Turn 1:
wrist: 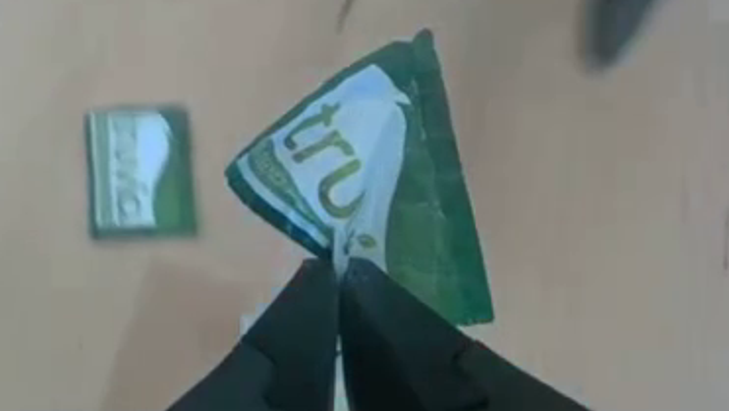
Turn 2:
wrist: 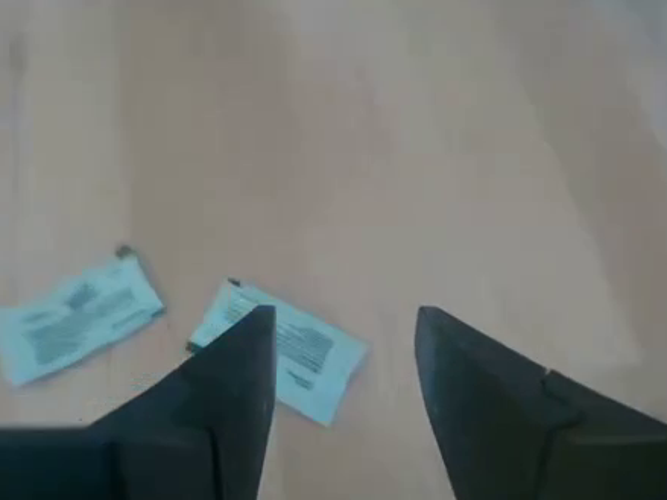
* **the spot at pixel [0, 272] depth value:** 19 centimeters
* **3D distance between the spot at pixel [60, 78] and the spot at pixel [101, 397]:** 15 centimeters
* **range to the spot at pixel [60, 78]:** 23 centimeters
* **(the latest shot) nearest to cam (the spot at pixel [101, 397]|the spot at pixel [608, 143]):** the spot at pixel [101, 397]
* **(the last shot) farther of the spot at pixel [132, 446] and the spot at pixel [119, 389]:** the spot at pixel [119, 389]
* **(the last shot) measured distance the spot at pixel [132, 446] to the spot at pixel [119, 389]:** 15 centimeters
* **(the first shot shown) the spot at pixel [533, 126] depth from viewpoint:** 26 centimeters
